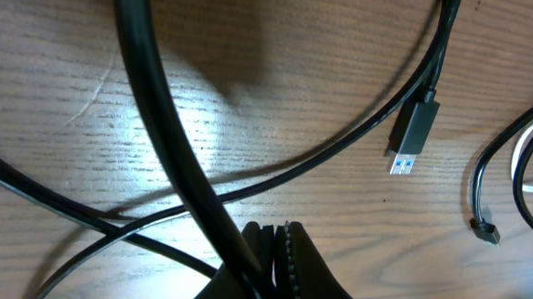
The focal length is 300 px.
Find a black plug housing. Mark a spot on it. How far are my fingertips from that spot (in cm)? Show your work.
Where the fingertips would meet: at (273, 239), depth ≈ 9.5 cm
Black plug housing: at (485, 229), depth ≈ 22.3 cm
Ahead = object depth − fingertip depth = 22.3 − 9.5 = 12.8 cm
Right of the fingertips ≈ 15.7 cm
Down from the fingertips ≈ 3.9 cm
Total distance = √(ahead² + right² + down²) = √(12.8² + 15.7² + 3.9²) = 20.6 cm
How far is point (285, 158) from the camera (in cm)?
13.8
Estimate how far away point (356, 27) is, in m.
0.114
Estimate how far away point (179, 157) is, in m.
0.055
